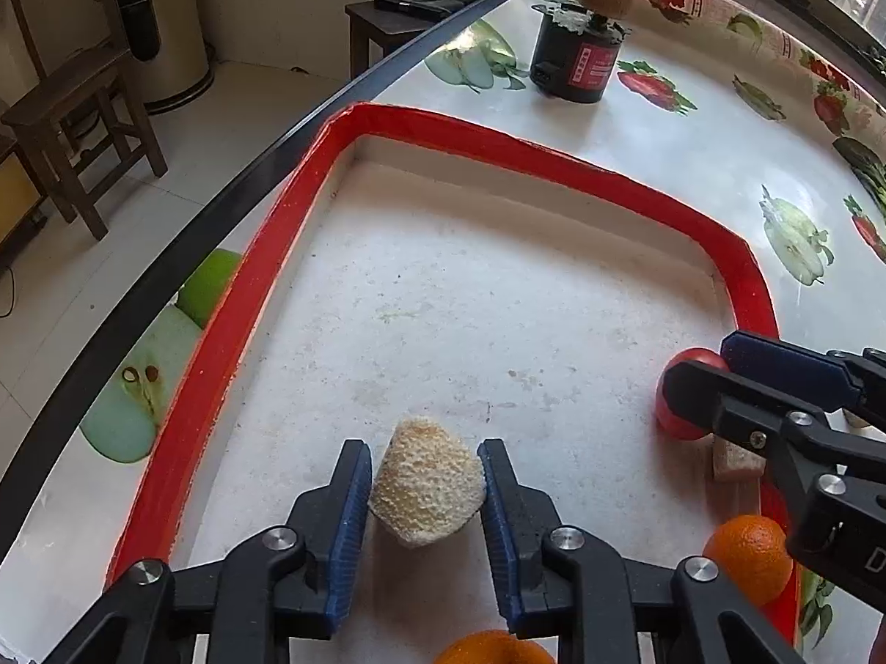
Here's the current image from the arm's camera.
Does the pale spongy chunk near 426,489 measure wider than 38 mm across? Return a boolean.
False
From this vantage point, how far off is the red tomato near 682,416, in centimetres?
Around 12.5 cm
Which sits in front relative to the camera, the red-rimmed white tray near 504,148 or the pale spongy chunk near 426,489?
The pale spongy chunk
